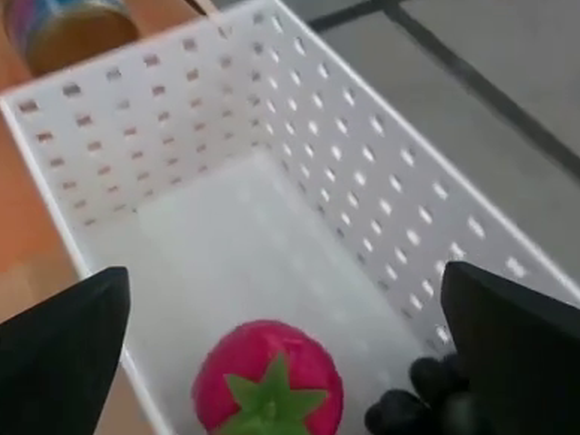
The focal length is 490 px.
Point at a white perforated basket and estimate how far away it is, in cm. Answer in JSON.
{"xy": [239, 177], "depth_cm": 32.7}
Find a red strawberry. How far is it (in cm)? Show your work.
Location: (269, 389)
Edges: (205, 427), (332, 364)
Size in the image = √((332 - 205)² + (427 - 364)²) = 142 px
Physical size ≈ 5.7 cm
Depth = focal length · physical size / size in the image = 490 · 5.7 / 142 = 19.7 cm
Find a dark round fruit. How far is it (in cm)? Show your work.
Location: (431, 378)
Edges: (418, 393), (444, 367)
Size in the image = √((444 - 418)² + (393 - 367)²) = 37 px
Physical size ≈ 1.6 cm
Depth = focal length · physical size / size in the image = 490 · 1.6 / 37 = 21.2 cm
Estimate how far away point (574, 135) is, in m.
1.461
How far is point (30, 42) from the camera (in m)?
0.318
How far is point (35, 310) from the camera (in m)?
0.081
